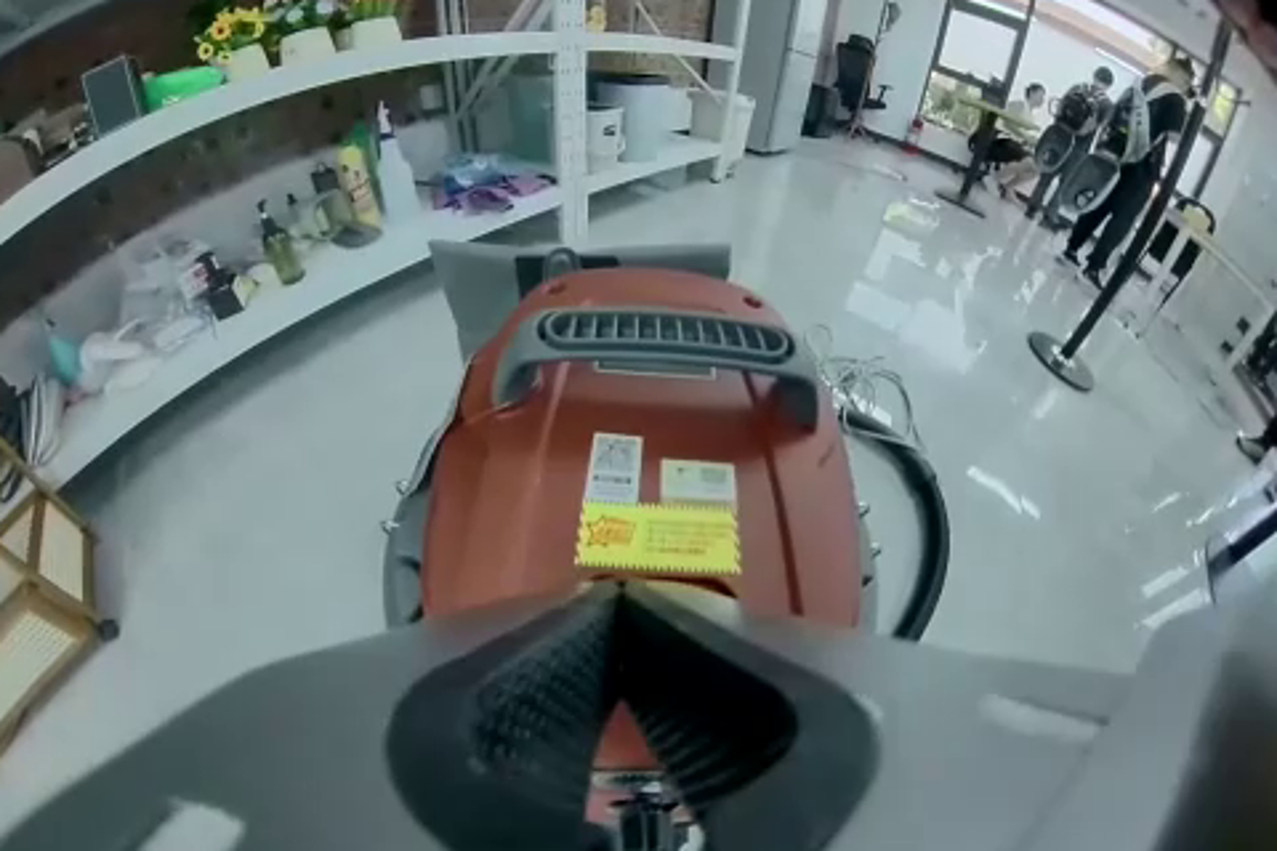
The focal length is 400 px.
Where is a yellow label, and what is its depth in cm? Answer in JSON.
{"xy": [655, 541], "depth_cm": 14.5}
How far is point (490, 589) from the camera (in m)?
0.14
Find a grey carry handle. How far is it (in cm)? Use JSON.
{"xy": [645, 336], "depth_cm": 15.6}
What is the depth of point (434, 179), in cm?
104.1
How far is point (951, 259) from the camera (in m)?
1.42
